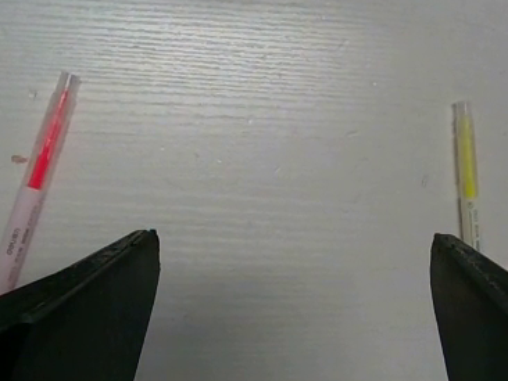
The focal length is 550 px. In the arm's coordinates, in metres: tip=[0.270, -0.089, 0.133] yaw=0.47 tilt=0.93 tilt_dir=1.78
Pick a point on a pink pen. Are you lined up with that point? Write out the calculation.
Pink pen: at (39, 180)
Where the gripper would land if lowered vertically: (218, 219)
Error right in the picture ≈ -0.080 m
Error up in the picture ≈ 0.018 m
Picture right, in the arm's axes = (cos(yaw), sin(yaw)) = (cos(0.47), sin(0.47)) = (0.892, 0.453)
Picture up, in the arm's axes = (-sin(yaw), cos(yaw)) = (-0.453, 0.892)
Move = error right × picture right + error up × picture up = -0.080 × (0.892, 0.453) + 0.018 × (-0.453, 0.892) = (-0.080, -0.020) m
Target = tip + move = (0.270, -0.089) + (-0.080, -0.020) = (0.190, -0.109) m
Distance to move = √((-0.080)² + (-0.020)²) = 0.082 m
Lined up (within 0.02 m)? 0.082 ≥ 0.02, so no
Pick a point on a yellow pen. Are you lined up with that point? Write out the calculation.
Yellow pen: at (467, 160)
Where the gripper would land if lowered vertically: (218, 219)
Error right in the picture ≈ 0.135 m
Error up in the picture ≈ 0.031 m
Picture right, in the arm's axes = (cos(yaw), sin(yaw)) = (cos(0.47), sin(0.47)) = (0.892, 0.453)
Picture up, in the arm's axes = (-sin(yaw), cos(yaw)) = (-0.453, 0.892)
Move = error right × picture right + error up × picture up = 0.135 × (0.892, 0.453) + 0.031 × (-0.453, 0.892) = (0.106, 0.089) m
Target = tip + move = (0.270, -0.089) + (0.106, 0.089) = (0.376, 0.000) m
Distance to move = √(0.106² + 0.089²) = 0.138 m
Lined up (within 0.02 m)? 0.138 ≥ 0.02, so no
